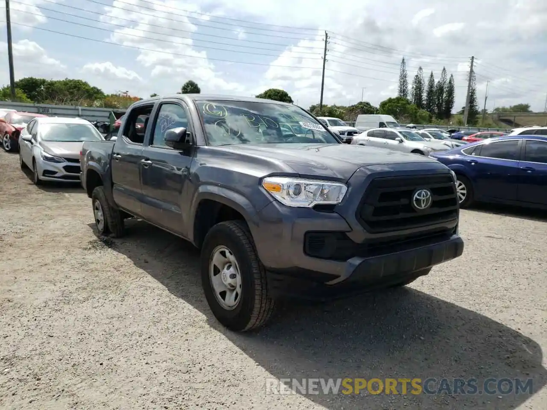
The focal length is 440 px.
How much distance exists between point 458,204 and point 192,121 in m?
2.44

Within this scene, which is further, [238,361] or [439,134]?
[439,134]

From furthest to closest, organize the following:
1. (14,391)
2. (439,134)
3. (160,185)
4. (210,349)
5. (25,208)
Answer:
(439,134)
(25,208)
(160,185)
(210,349)
(14,391)

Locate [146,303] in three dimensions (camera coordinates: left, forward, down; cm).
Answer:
(115, 400, 89)

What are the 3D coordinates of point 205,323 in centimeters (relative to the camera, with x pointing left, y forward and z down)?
(56, 362, 97)

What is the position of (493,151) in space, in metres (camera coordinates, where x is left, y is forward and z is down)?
(-4.34, 8.71, -1.05)

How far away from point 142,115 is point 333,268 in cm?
343

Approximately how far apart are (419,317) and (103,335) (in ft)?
8.52

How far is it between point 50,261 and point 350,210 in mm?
3761

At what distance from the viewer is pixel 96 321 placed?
3.61 meters

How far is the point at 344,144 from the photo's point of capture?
14.5 feet

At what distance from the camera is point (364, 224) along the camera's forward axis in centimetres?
288

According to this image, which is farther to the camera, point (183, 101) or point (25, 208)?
point (25, 208)

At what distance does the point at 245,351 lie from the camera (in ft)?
10.5

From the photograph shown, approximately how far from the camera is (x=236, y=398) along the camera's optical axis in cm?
267

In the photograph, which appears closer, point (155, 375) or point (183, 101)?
point (155, 375)

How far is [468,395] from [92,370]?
2.42m

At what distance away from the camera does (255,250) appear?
10.3ft

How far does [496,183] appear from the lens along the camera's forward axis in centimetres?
841

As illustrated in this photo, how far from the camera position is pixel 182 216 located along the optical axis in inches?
157

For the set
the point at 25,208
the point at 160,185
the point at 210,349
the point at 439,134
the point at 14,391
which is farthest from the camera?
the point at 439,134

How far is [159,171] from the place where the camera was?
434 cm

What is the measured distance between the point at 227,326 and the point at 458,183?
706 centimetres
